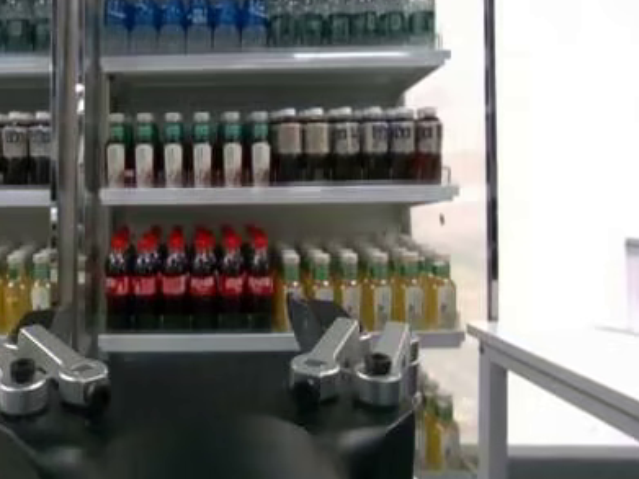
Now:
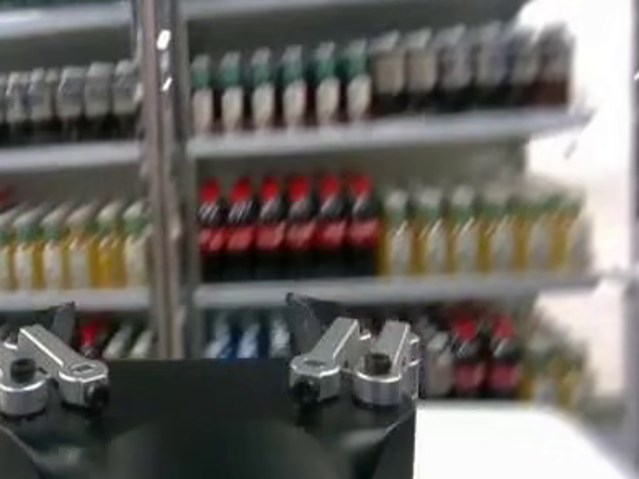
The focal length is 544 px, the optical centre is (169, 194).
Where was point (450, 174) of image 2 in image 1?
[338, 235]
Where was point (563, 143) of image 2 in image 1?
[435, 211]
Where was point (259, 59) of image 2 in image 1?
[171, 117]
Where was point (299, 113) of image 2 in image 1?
[207, 170]
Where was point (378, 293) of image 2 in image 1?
[275, 343]
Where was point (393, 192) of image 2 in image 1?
[288, 249]
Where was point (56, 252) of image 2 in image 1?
out of view
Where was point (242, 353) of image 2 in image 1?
hidden
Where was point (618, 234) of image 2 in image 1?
[485, 295]
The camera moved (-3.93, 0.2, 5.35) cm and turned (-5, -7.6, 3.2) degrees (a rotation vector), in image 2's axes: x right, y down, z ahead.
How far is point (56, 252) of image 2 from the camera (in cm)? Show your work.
Match in image 1: out of view, so can't triangulate
Depth ≈ 136.9 cm
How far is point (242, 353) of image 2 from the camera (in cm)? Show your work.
Match in image 1: hidden, so can't triangulate
Depth ≈ 130.6 cm
